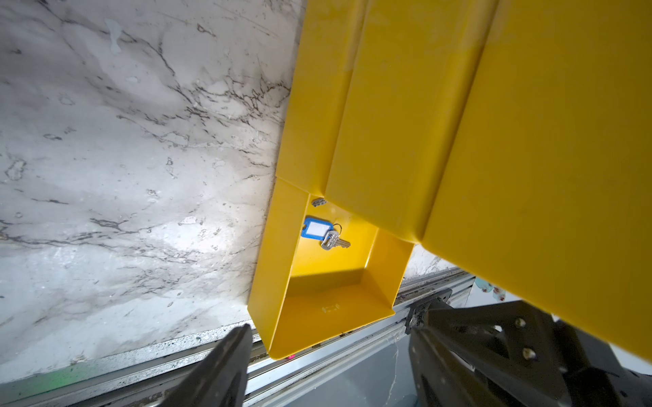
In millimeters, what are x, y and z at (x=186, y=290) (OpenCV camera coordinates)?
(-121, 67, 194)

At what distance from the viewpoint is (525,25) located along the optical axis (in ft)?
0.25

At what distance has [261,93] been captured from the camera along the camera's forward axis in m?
0.19

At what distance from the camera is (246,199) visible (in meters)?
0.20

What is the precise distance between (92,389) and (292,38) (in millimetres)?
319

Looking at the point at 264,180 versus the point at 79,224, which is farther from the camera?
the point at 264,180

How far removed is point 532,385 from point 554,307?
0.338 feet

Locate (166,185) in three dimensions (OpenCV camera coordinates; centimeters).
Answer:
(-11.7, -1.4, 16.4)

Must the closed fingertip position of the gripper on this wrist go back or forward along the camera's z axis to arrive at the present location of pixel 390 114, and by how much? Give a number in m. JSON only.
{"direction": "forward", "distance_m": 0.019}

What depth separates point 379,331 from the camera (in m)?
0.43

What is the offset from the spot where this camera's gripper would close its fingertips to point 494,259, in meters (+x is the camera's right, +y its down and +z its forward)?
(0.058, -0.033, -0.015)

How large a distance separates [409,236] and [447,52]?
0.242 feet

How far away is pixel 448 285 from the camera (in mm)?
614

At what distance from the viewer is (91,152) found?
13.6 cm

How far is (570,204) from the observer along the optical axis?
0.07 m

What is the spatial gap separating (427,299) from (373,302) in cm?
28.3

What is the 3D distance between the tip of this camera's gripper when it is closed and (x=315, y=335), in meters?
0.15

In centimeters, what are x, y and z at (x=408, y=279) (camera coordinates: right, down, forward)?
(15.6, 13.4, 45.4)

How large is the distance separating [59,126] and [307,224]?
18.4 cm

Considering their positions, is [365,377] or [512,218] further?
[365,377]

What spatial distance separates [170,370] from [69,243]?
0.510 feet

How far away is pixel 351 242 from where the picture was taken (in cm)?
30.7

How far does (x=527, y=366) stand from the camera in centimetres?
13.9

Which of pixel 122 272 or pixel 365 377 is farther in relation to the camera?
pixel 365 377

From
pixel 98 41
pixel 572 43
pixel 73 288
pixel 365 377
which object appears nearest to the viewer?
pixel 572 43

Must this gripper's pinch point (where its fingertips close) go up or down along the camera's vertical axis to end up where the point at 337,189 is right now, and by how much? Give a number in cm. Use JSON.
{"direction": "up", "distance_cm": 6.1}

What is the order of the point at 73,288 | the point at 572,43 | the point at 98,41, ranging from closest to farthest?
the point at 572,43 < the point at 98,41 < the point at 73,288
